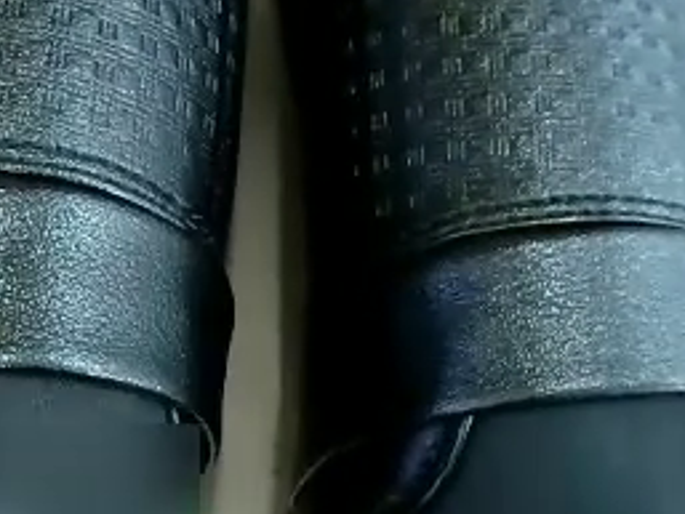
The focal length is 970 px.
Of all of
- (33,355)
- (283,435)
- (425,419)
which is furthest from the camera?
(283,435)

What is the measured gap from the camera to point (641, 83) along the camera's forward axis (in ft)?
0.42

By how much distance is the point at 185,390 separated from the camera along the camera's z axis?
4.20 inches

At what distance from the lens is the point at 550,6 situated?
13.1cm

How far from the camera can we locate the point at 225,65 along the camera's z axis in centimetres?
13.1

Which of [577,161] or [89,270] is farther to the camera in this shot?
[577,161]

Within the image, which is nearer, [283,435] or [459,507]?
[459,507]

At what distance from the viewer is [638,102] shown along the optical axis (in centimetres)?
12.9

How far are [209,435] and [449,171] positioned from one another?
47 millimetres

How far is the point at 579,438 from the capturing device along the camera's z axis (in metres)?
0.11

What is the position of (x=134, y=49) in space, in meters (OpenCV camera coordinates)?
(-0.025, -0.026, 0.116)

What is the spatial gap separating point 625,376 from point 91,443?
64mm

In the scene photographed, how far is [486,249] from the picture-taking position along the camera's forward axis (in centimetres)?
12.2

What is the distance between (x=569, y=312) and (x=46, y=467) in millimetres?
65

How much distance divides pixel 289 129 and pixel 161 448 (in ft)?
0.31

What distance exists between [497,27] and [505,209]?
2.6cm

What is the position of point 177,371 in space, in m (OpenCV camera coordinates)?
(-0.018, 0.013, 0.107)

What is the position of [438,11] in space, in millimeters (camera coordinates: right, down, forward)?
(14, -34, 132)

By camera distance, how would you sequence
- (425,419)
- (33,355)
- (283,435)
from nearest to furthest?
(33,355) → (425,419) → (283,435)

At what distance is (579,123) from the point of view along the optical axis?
12.7 centimetres

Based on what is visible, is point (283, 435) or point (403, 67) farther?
point (283, 435)

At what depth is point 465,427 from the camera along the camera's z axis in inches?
4.58
